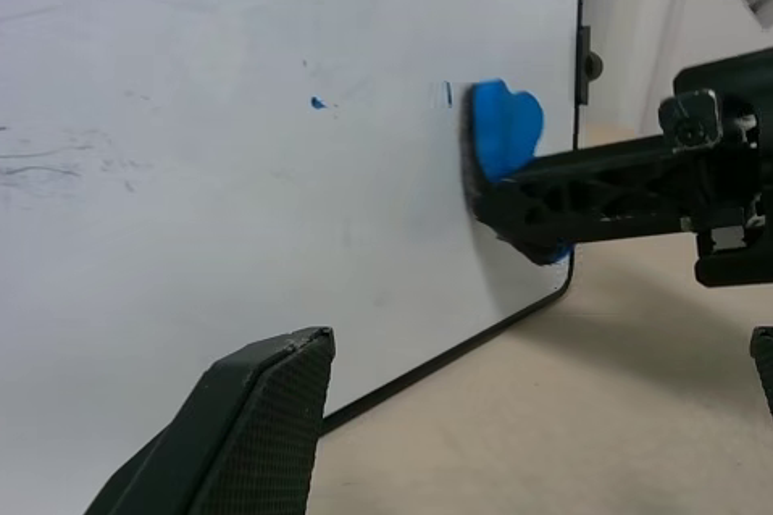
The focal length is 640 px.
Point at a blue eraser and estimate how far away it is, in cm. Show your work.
Position in the image: (505, 118)
Edges: (507, 87), (507, 175)
Span in pixels = 175 − 87 = 88 px
Real span ≈ 2.6 cm
Distance = focal length × real span ÷ span in pixels = 640 × 2.6 ÷ 88 = 18.9 cm
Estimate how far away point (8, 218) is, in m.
0.105
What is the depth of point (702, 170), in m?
0.157
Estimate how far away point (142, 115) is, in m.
0.118
